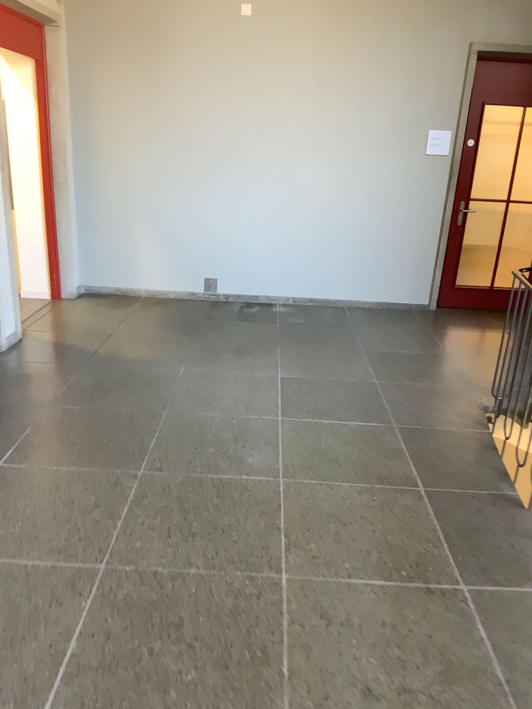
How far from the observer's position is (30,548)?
2.28 meters

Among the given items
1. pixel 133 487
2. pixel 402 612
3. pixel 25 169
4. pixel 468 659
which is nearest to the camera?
pixel 468 659

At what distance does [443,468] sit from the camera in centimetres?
306

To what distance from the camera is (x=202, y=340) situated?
4.73 metres

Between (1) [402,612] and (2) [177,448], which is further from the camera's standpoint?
(2) [177,448]

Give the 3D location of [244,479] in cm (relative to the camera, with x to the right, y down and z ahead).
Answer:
(-10, 64, 285)

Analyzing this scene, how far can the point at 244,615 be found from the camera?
2.04 m

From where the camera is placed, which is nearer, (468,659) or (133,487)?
(468,659)

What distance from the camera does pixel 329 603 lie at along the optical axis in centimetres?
212

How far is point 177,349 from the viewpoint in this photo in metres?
4.52

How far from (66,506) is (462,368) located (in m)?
3.08

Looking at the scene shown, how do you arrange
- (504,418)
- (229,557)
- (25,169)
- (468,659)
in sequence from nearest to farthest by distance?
(468,659), (229,557), (504,418), (25,169)

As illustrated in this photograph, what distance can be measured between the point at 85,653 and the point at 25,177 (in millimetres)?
3863

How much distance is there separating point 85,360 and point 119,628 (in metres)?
2.51

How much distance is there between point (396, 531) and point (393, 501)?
0.23 m

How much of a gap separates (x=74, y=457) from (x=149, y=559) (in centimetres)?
89

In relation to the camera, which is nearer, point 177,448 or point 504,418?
point 177,448

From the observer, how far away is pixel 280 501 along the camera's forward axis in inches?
106

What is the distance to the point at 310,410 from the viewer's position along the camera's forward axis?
3643 mm

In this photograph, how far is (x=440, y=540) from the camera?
250 centimetres

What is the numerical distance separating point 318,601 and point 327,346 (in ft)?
9.21

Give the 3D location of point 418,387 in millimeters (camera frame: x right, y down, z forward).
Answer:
(1058, 283, 4066)

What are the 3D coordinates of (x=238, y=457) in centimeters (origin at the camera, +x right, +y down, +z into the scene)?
(-14, 57, 305)
